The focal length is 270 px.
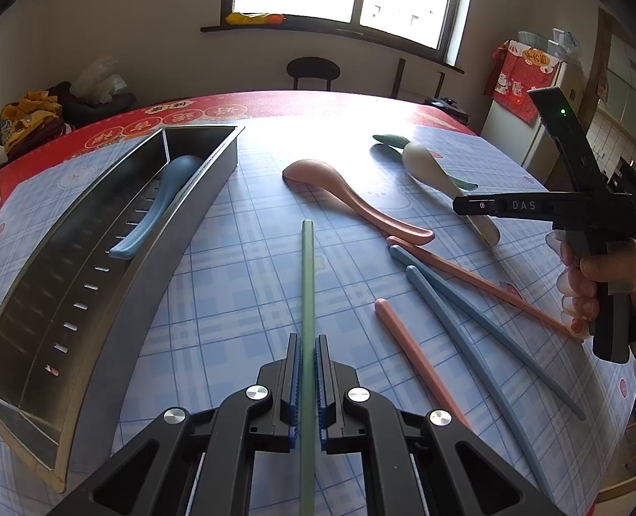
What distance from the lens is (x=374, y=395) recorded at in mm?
76

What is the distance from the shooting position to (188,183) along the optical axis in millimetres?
146

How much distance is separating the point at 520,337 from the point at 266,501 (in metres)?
0.192

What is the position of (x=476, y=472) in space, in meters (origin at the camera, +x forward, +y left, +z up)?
(0.042, -0.042, -0.053)

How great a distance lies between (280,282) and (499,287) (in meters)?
0.171

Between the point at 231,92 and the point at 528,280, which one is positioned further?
the point at 231,92

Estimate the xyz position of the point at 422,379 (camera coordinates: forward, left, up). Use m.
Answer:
(0.124, -0.056, -0.063)

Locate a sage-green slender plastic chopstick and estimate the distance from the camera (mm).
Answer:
[307,280], 156 mm

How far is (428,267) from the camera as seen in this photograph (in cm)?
18.1

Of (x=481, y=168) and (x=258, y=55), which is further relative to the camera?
(x=258, y=55)

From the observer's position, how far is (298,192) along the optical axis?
222 mm

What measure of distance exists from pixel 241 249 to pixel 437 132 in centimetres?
46.9

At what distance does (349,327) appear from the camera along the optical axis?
0.464 feet

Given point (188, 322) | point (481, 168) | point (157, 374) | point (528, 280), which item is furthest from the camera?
point (481, 168)

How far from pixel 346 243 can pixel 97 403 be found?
0.572 ft

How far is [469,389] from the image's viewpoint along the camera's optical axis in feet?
0.396

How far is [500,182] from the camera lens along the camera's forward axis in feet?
1.124

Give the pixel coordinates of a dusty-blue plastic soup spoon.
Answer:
(165, 198)

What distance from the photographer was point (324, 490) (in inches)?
3.21
